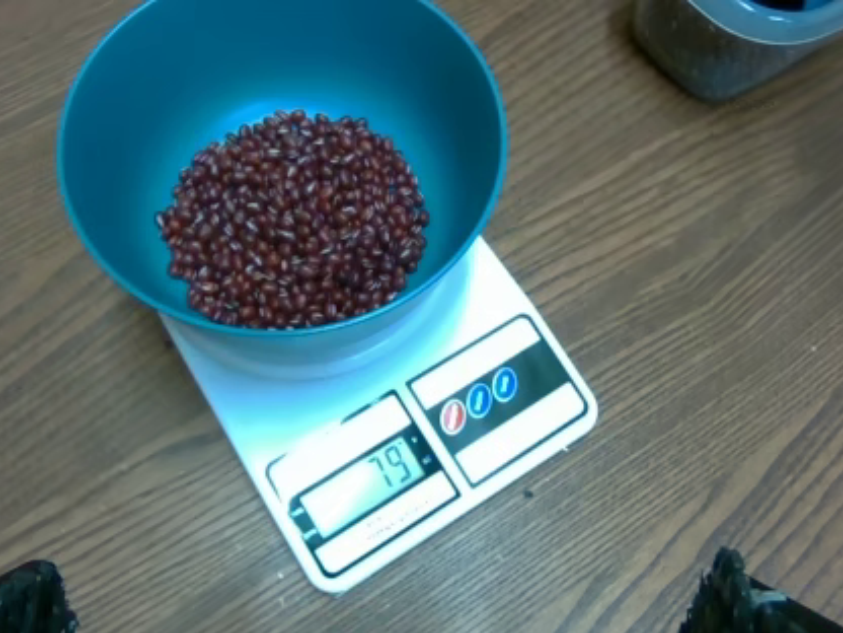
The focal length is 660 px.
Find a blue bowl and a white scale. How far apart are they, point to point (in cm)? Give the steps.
Blue bowl: at (201, 63), depth ≈ 29.2 cm
White scale: at (381, 435), depth ≈ 29.4 cm
Difference in the image plane ≈ 18.4 cm
Depth difference = 29.4 − 29.2 = 0.2 cm
Total distance = √(difference in the image plane² + depth difference²) = √(18.4² + 0.2²) = 18.4 cm
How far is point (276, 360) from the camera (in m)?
0.274
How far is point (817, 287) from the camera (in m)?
0.346
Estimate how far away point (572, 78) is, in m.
0.387
